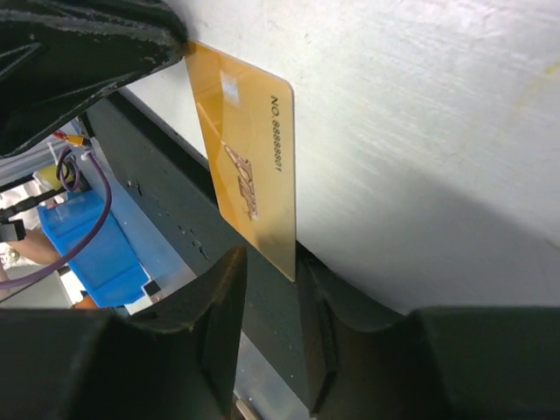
Query: How much distance separates the camera from the card near 249,167?
Result: Approx. 119 millimeters.
Query: How much distance separates the camera from the spot at pixel 426,252?
Result: Approx. 71 millimeters.
Query: How much distance separates the camera from the spot at pixel 18,116?
Result: Approx. 116 millimeters.
Query: How much distance separates the camera from the spot at pixel 20,304?
Result: Approx. 2456 millimeters.
Query: How much distance separates the camera from the spot at pixel 41,318?
Result: Approx. 33 millimeters.
Query: How much distance separates the camera from the spot at pixel 235,188?
Result: Approx. 139 millimeters.
Query: What's the depth to the spot at pixel 108,278?
Result: Approx. 696 millimeters.
